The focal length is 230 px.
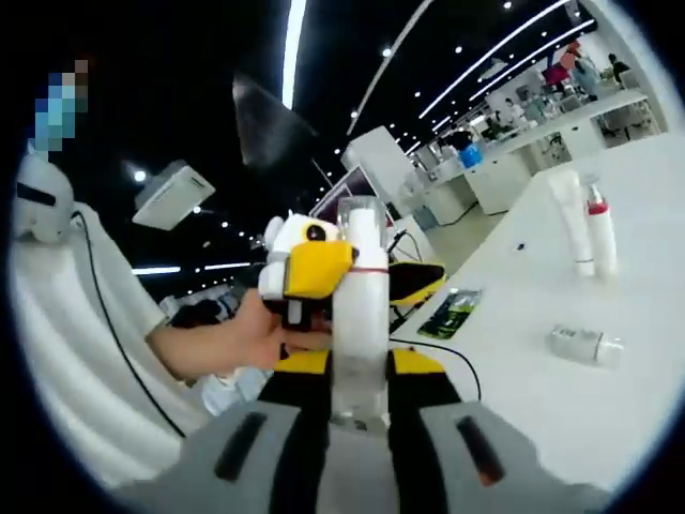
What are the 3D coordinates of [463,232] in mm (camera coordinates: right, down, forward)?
(1586, -278, 3088)

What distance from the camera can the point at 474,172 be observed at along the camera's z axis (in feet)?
8.662

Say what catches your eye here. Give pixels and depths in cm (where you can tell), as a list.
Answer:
- white tube [567, 220]
- white table [642, 407]
- dark packet [455, 313]: 44.8 cm
- small bottle [583, 345]
- red-capped bottle [599, 230]
- white skincare bottle [362, 311]: 10.3 cm

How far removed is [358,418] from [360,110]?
4.596m

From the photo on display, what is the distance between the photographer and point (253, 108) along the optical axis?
0.516 meters

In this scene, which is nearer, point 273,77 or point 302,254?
point 302,254

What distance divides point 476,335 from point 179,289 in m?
6.321

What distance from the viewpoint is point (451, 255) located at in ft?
8.904

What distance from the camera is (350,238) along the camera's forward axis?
109mm

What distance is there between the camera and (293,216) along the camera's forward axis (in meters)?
0.218

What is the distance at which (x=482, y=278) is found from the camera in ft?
1.611

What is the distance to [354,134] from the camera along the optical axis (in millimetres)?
4729

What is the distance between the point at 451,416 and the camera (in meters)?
0.054

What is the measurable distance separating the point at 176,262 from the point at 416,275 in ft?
17.779

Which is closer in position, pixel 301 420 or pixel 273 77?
pixel 301 420

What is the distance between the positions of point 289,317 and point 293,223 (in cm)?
9.2

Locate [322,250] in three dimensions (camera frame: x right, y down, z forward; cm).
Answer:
(-1.6, -0.1, 10.2)

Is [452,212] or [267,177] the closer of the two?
[267,177]
